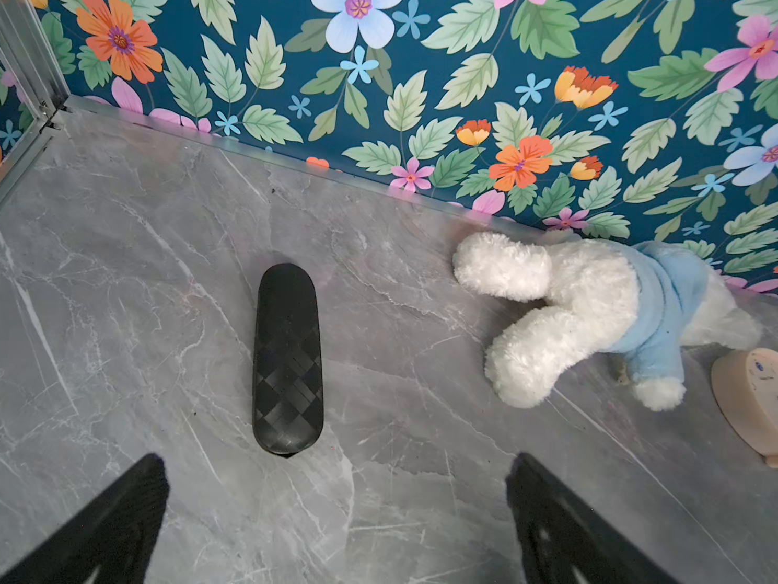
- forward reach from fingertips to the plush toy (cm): 23.7
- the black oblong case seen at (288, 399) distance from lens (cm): 29.4
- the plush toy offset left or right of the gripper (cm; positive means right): 29.6
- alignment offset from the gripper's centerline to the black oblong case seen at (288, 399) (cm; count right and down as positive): [-4.6, 13.4]
